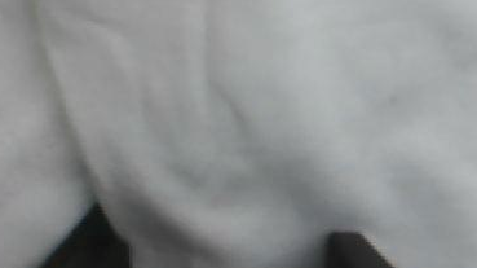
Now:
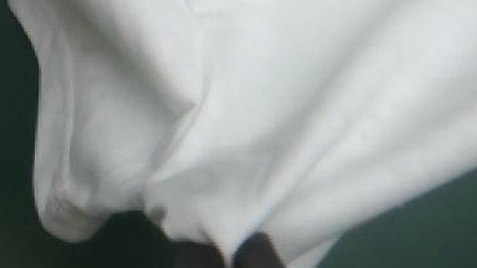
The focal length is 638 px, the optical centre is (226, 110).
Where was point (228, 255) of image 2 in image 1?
on the gripper
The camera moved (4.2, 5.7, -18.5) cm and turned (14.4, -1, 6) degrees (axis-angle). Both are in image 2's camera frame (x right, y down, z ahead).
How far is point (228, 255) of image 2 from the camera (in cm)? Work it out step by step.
Same point in image 1: it moves with the camera, so can't triangulate
Depth by eye ≈ 10.6 cm
